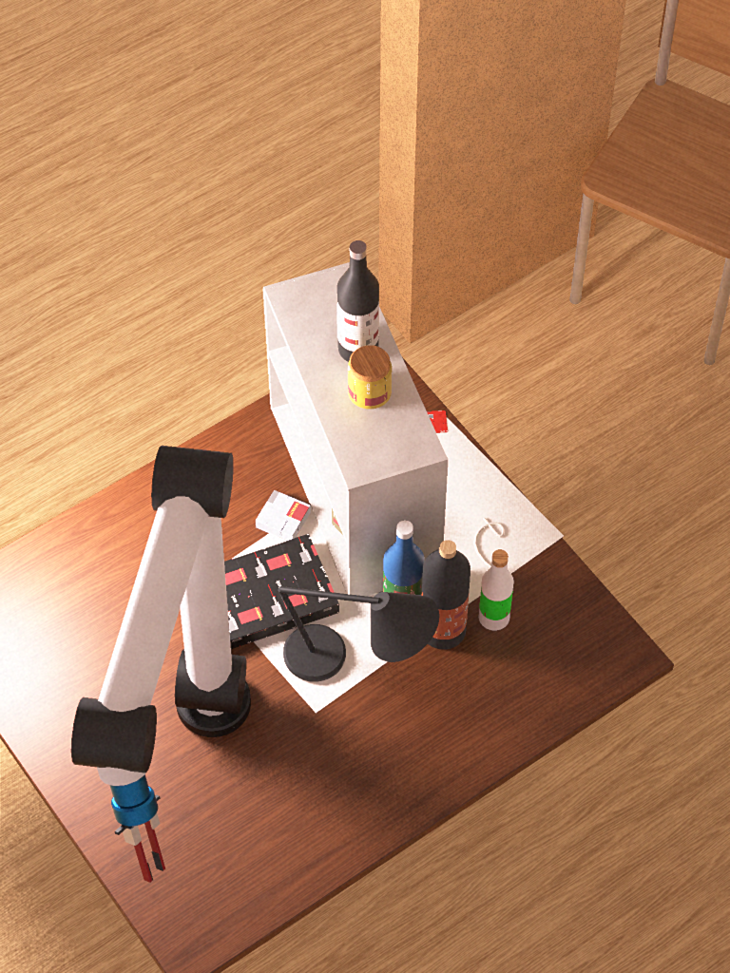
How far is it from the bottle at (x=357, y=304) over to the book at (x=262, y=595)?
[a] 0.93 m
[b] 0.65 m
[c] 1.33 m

b

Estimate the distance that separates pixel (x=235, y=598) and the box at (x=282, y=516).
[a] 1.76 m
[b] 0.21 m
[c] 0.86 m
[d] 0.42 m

b

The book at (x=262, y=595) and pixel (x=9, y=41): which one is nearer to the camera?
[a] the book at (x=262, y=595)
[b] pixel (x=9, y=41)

a

